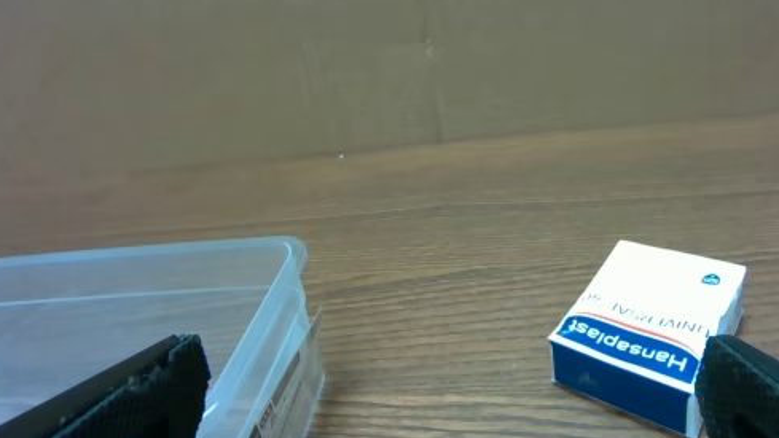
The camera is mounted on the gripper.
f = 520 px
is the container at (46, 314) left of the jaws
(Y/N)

Y

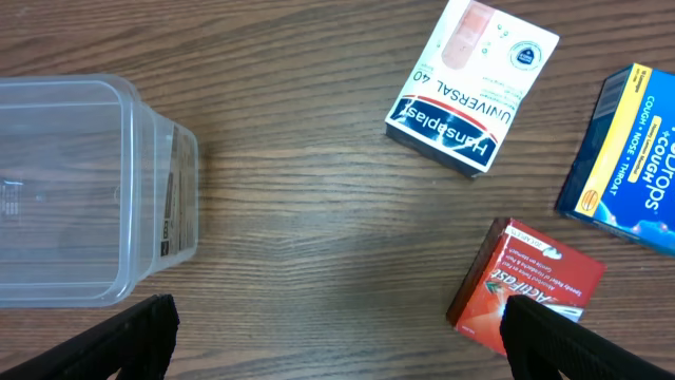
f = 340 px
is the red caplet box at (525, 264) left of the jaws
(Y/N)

N

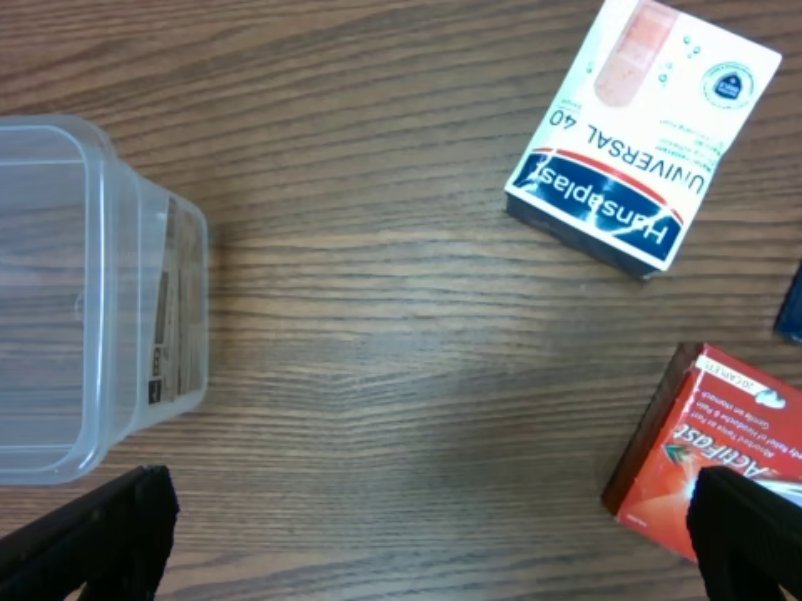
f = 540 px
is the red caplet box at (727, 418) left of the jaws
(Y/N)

N

